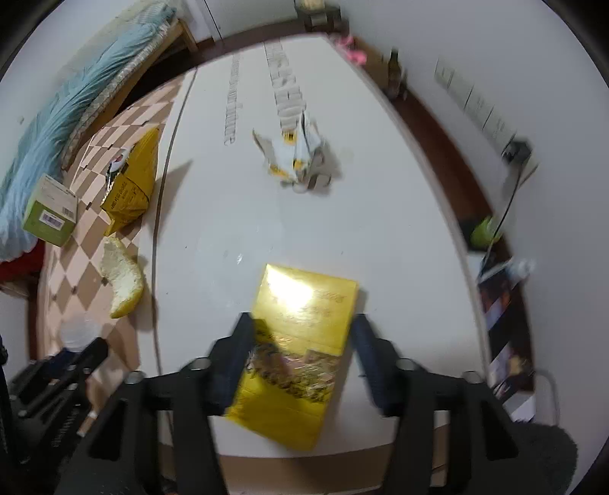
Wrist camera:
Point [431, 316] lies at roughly 0.125 metres from the camera.
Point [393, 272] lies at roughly 0.137 metres from the camera.
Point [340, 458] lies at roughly 0.106 metres from the camera.
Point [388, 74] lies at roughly 0.634 metres from the camera.
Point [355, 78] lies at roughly 0.203 metres from the camera.
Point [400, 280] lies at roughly 0.135 metres from the camera.
